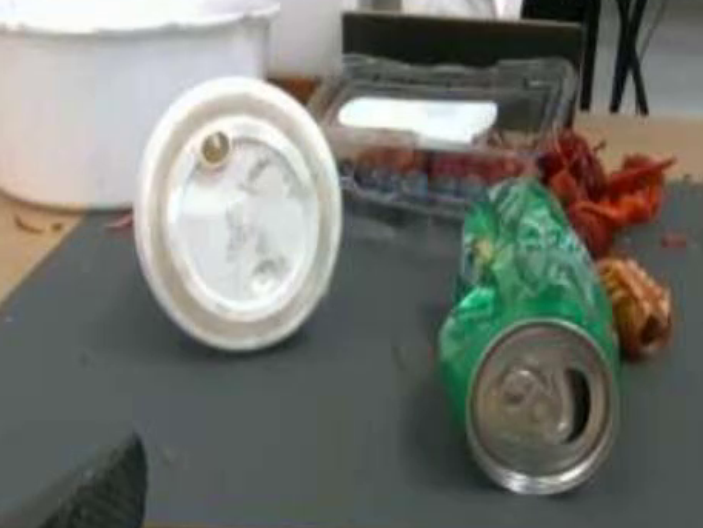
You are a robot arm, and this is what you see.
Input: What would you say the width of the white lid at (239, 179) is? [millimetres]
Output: 89mm
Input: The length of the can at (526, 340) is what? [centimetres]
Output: 13.3cm
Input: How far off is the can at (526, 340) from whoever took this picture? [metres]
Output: 0.254m
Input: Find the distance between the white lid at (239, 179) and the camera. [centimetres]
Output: 32.2cm
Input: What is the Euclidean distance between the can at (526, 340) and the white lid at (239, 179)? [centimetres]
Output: 14.1cm
